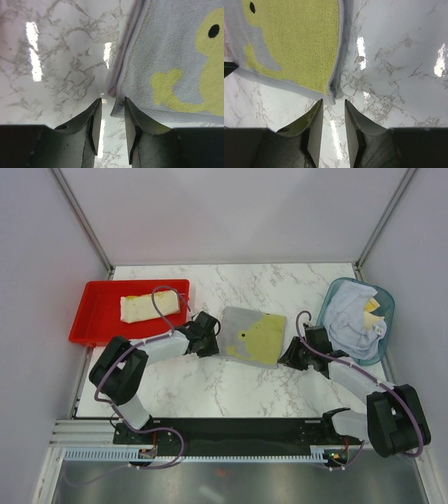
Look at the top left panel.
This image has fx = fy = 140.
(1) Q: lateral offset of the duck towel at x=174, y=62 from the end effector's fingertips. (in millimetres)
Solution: Approximately 71 millimetres right.
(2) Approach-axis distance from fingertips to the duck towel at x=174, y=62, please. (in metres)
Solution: Estimated 0.038 metres.
